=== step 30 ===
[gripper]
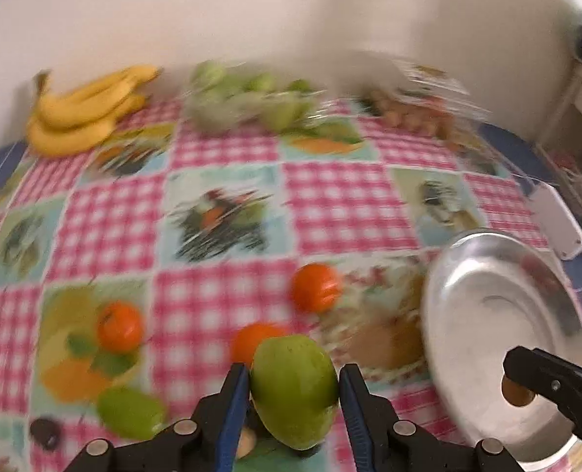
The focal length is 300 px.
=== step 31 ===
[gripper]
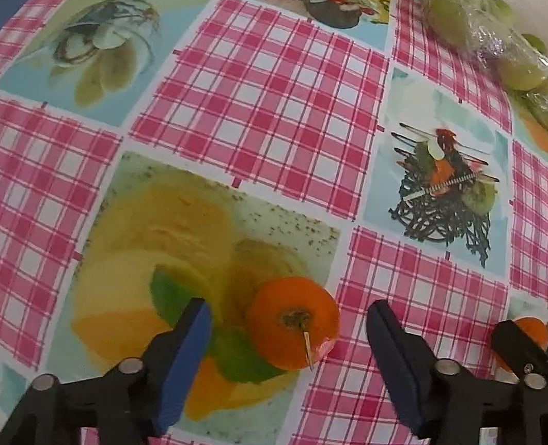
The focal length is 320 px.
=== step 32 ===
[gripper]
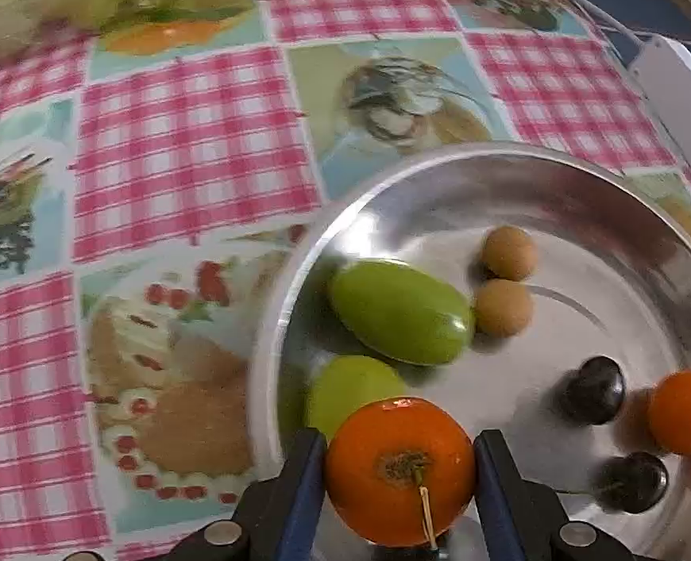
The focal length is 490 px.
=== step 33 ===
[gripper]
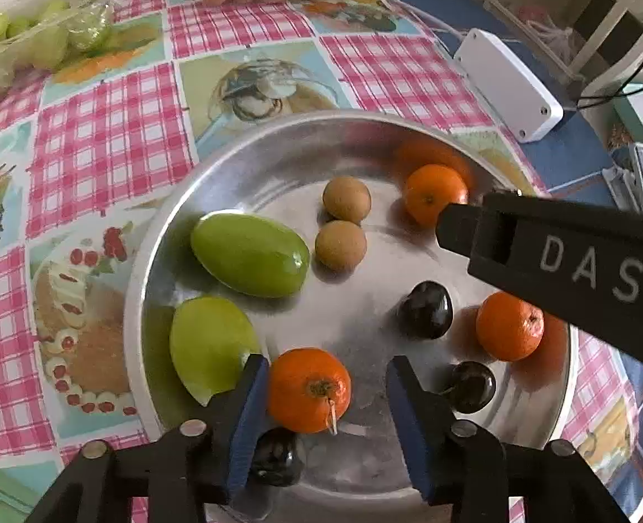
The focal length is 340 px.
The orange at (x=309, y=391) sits 0.12 m from the camera.
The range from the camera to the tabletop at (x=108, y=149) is 0.18 m.
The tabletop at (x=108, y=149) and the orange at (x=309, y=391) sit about 0.19 m from each other.
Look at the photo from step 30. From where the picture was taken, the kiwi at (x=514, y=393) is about 0.11 m away.
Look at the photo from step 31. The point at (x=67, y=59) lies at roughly 0.14 m from the camera.
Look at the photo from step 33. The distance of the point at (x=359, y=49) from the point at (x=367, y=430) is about 0.29 m.
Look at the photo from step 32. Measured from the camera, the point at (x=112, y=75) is 0.25 m away.
